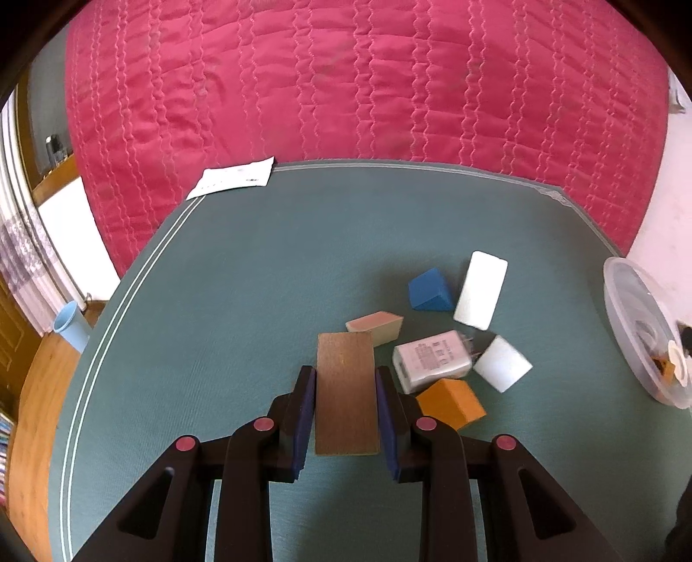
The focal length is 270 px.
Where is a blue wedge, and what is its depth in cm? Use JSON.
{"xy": [430, 291], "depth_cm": 19.8}
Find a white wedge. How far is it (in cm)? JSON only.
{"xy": [502, 362], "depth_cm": 14.7}
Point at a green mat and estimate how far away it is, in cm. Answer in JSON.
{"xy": [224, 311], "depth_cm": 20.9}
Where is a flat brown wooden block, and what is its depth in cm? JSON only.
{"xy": [346, 394], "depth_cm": 10.8}
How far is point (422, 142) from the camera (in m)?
0.413
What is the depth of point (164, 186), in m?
0.438
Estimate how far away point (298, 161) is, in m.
0.436
